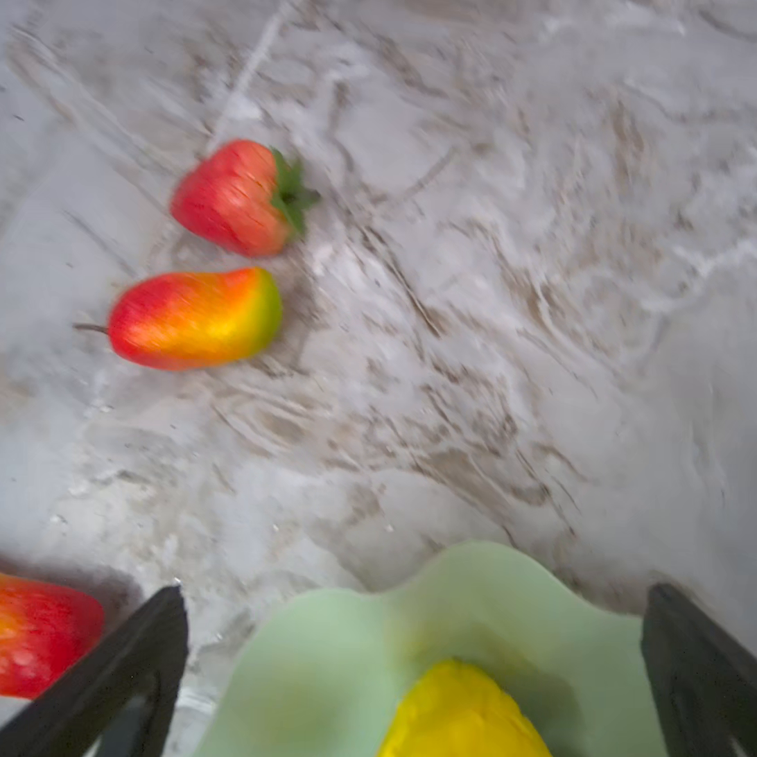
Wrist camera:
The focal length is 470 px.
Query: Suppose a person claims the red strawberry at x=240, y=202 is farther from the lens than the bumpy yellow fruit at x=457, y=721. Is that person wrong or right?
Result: right
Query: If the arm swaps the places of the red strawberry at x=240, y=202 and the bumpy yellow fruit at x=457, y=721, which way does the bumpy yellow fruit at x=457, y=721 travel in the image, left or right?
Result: left
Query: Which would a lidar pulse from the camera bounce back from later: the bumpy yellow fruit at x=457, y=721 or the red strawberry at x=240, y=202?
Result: the red strawberry
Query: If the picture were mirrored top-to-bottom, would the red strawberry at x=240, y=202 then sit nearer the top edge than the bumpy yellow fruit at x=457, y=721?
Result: no
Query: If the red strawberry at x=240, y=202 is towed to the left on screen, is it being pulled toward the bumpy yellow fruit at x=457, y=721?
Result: no
